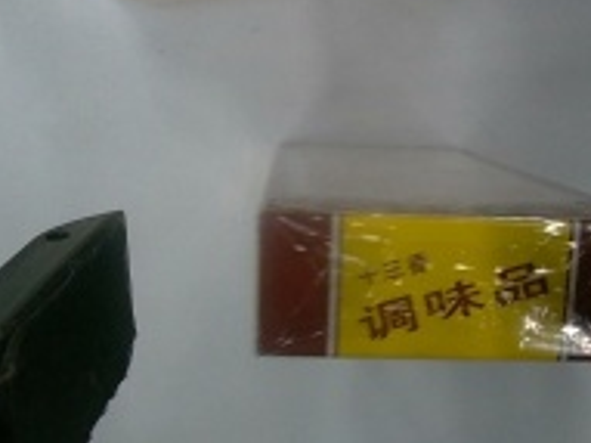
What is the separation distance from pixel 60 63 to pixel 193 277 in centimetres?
8.0

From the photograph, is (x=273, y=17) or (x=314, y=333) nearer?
(x=314, y=333)

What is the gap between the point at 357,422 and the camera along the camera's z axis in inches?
9.20

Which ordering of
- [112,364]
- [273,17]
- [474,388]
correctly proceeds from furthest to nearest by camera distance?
[474,388], [273,17], [112,364]

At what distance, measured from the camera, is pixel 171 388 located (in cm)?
23.1

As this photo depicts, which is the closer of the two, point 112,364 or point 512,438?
point 112,364

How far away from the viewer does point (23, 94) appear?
215 millimetres

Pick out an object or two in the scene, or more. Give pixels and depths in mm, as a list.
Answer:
- box (453, 271): 99 mm

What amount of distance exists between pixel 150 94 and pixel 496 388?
153mm

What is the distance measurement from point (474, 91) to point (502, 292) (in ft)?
0.42

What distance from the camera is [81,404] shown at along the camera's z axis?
82mm

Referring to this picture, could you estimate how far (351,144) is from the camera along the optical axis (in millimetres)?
218

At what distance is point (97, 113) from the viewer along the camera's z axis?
8.50 inches

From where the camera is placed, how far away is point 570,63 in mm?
213

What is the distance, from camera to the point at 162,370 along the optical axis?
230 millimetres

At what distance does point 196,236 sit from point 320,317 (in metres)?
0.13

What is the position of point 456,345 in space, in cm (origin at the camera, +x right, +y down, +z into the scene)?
(2.5, 1.9, 10.1)

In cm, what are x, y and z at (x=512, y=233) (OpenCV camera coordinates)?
(3.2, 0.2, 9.8)
